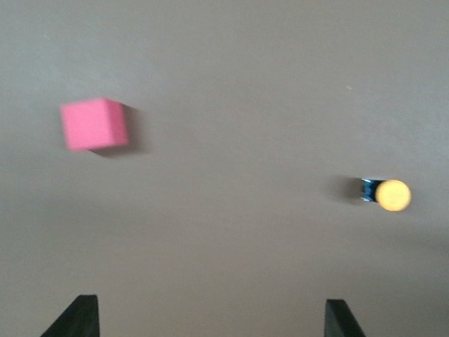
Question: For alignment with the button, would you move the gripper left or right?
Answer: My answer: right.

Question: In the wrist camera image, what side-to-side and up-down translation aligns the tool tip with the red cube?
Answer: Adjust 17.1 centimetres to the left and 9.8 centimetres up.

